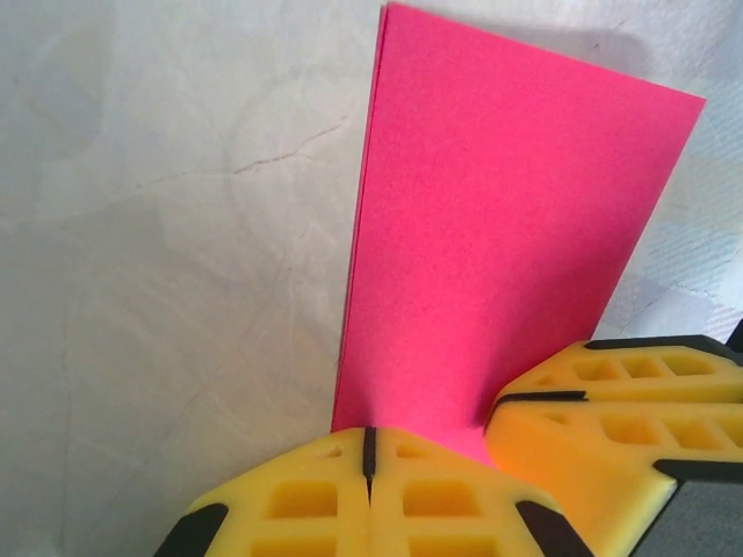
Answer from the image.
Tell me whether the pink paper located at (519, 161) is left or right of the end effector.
right
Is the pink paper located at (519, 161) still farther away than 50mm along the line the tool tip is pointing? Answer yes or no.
No
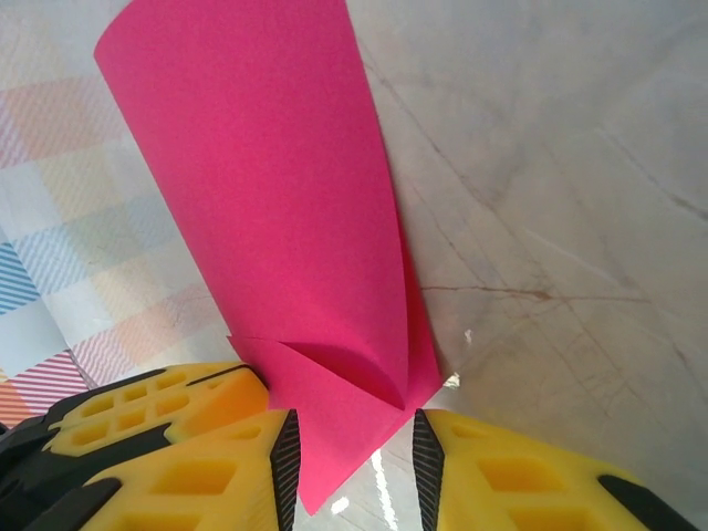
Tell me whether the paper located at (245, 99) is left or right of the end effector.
left
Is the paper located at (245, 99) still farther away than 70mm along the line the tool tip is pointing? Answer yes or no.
No
